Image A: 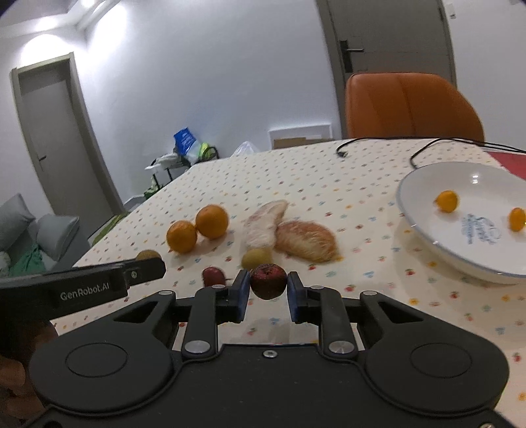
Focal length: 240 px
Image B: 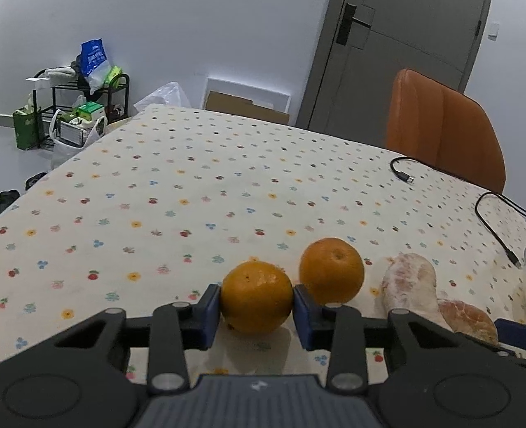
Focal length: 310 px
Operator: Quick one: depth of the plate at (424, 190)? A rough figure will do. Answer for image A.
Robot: 238 millimeters.
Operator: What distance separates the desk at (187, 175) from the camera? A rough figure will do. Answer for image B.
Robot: 279 millimeters.
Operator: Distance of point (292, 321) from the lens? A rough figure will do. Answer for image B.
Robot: 171 millimeters.
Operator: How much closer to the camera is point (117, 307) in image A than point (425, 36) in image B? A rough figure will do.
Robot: 1052 millimeters.
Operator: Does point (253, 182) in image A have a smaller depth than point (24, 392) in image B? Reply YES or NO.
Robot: NO.
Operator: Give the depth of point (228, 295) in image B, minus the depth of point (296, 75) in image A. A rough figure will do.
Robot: -1324 millimeters.
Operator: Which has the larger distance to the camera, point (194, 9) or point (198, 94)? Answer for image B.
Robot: Point (198, 94).
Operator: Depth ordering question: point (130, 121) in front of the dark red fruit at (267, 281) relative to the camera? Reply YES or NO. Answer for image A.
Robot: NO.
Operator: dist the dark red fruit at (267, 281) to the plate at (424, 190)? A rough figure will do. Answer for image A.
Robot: 217 millimeters.
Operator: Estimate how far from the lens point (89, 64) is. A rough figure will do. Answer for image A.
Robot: 1755 millimeters.
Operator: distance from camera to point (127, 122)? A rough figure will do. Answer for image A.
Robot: 2052 millimeters.
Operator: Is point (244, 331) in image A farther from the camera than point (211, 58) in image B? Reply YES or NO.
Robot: NO.
